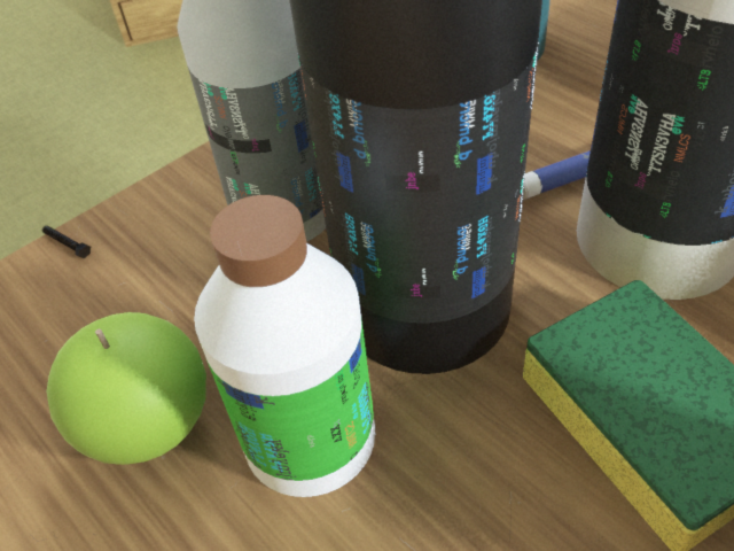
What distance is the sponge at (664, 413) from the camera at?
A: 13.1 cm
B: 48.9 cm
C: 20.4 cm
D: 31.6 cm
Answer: D
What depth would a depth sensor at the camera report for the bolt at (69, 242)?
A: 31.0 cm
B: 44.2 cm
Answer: B
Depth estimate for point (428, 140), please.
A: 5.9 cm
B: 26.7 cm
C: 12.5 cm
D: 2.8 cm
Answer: B
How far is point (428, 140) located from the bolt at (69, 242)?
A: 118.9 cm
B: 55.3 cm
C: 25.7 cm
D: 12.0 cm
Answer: C
